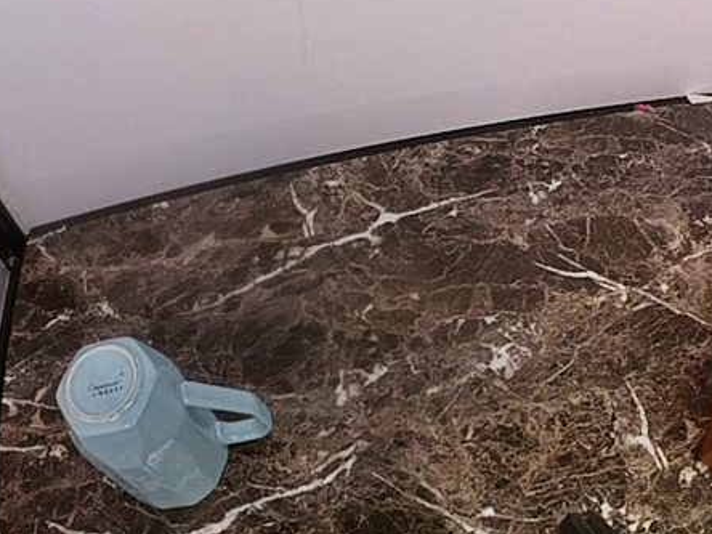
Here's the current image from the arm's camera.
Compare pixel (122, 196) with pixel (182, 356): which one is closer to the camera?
pixel (182, 356)
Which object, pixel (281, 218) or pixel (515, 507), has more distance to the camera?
pixel (281, 218)
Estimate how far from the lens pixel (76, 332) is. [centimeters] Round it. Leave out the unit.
42
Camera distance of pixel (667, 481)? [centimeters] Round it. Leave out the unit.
31
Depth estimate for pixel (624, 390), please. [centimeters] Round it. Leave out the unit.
36
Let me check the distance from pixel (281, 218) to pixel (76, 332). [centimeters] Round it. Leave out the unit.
21
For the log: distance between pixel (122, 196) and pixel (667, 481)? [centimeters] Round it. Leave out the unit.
55
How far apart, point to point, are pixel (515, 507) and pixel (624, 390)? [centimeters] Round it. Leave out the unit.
12
